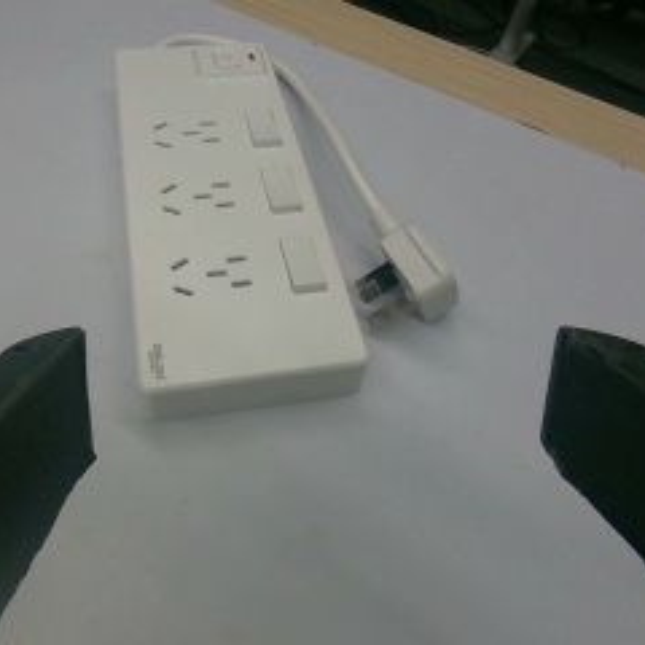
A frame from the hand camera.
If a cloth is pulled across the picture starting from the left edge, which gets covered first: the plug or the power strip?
The power strip.

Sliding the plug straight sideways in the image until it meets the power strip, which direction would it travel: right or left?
Left.

